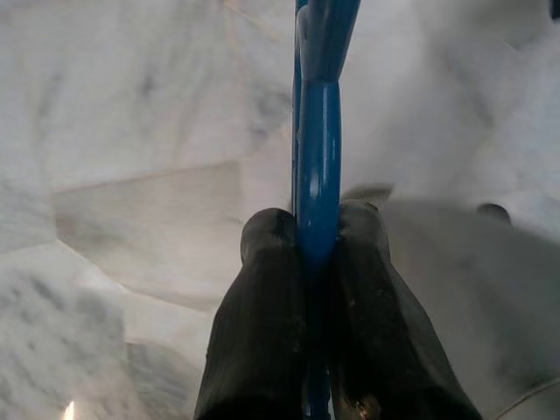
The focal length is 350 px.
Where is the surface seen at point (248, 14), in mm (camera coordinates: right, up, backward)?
(-55, 332, -581)

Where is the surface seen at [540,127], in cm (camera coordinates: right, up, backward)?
(44.9, 14.7, -59.8)

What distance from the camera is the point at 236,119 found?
60.0 cm

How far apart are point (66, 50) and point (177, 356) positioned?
57.3 cm

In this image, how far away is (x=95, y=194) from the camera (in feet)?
2.023

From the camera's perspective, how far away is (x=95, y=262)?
625mm

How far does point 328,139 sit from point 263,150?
53.9 centimetres

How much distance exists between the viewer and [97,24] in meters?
0.589

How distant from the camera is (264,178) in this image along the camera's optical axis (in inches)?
23.91

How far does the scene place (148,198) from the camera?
61.5 centimetres

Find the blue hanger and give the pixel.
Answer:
(319, 132)

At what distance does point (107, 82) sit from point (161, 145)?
0.468 ft

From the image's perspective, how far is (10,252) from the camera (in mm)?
624

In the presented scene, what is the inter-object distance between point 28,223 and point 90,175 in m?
0.144

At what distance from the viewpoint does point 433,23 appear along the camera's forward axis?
58.1cm
